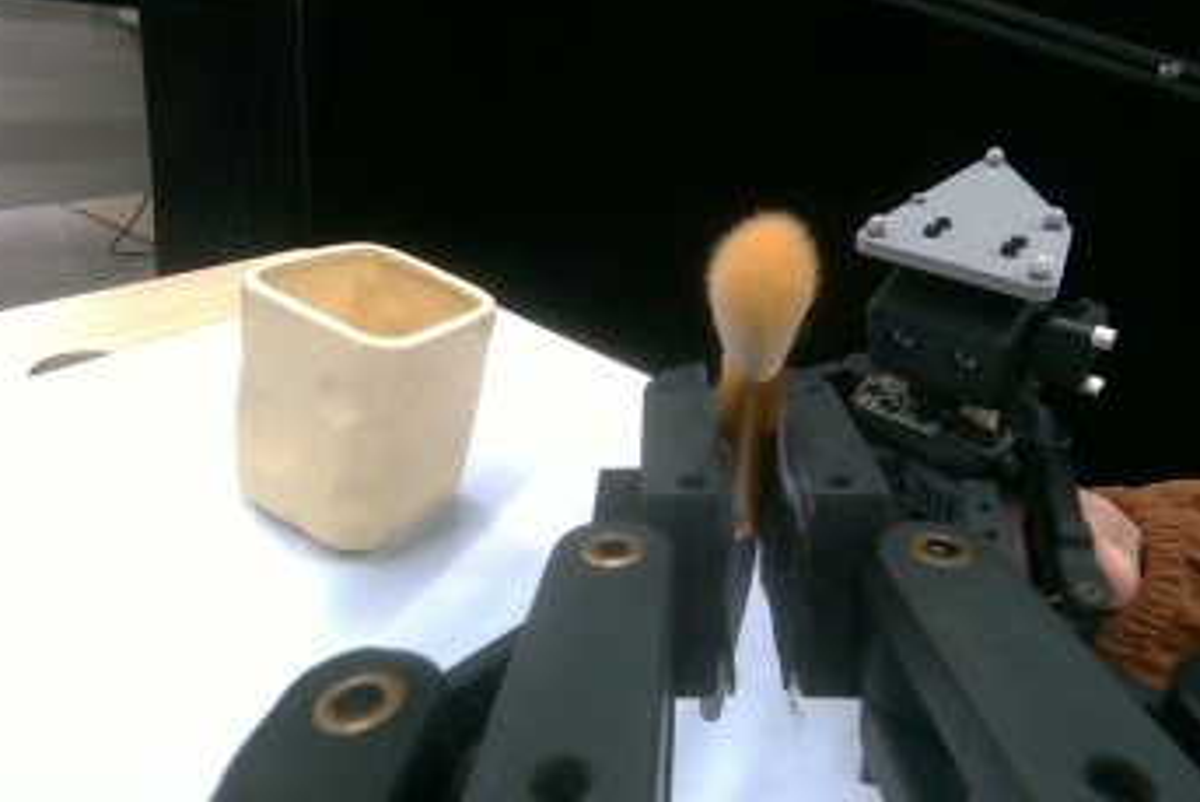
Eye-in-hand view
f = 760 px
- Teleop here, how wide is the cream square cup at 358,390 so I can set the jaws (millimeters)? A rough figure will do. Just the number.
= 97
